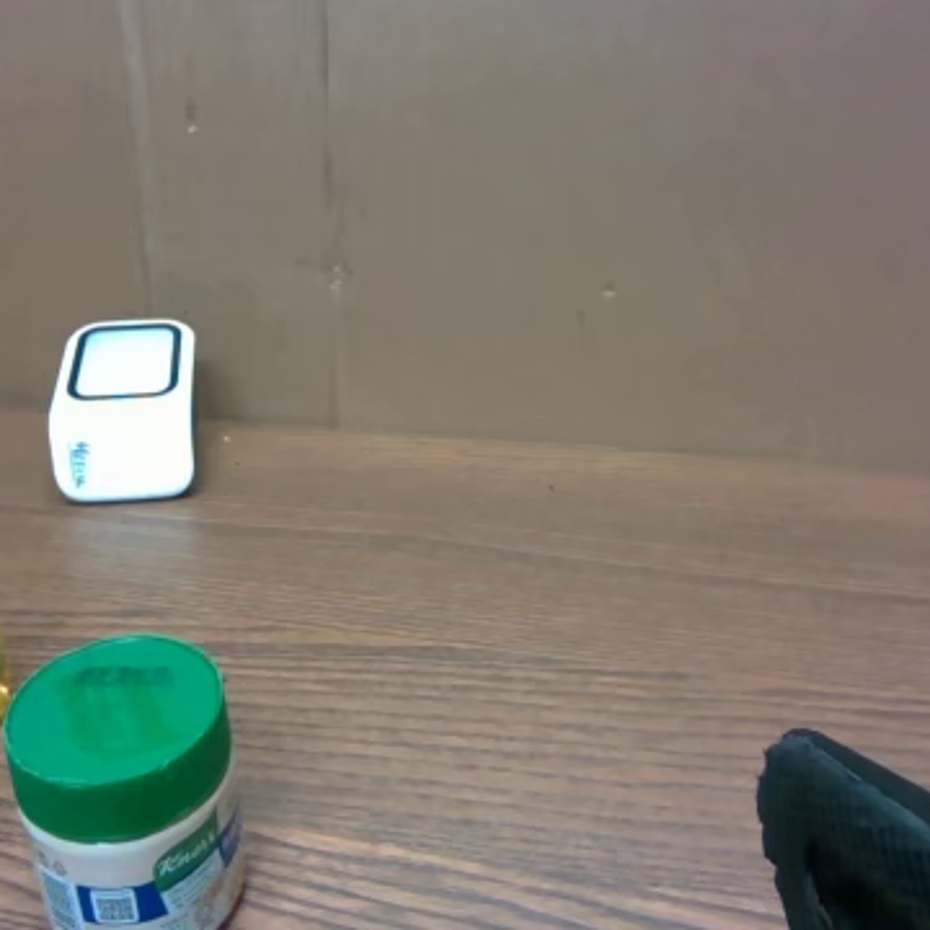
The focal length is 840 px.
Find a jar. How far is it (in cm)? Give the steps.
Pixel: (120, 724)
Endpoints: (16, 797), (234, 776)
Size in pixels = √((234 - 16)² + (797 - 776)²) = 219 px
Real size ≈ 6.2 cm
Depth = focal length · real size / size in pixels = 840 · 6.2 / 219 = 23.8 cm
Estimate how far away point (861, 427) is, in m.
0.566
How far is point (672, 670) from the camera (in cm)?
38.9
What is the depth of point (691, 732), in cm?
35.3
